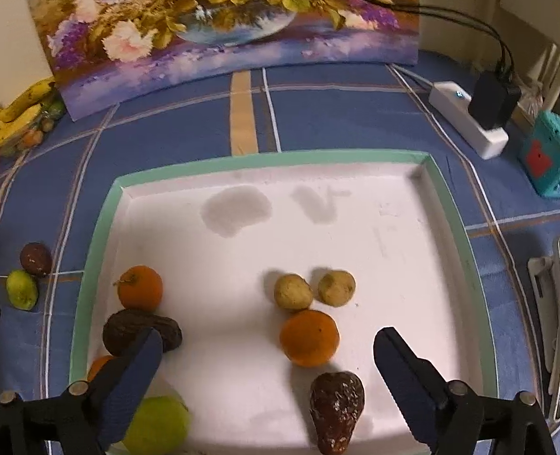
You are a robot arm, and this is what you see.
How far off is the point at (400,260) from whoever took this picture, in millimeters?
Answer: Approximately 200mm
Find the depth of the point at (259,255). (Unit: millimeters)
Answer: Approximately 209mm
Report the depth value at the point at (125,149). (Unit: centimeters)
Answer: Approximately 29.1cm
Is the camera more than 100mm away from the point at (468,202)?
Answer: Yes
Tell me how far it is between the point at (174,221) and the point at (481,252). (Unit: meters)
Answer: Approximately 0.272m
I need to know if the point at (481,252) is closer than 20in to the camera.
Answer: Yes
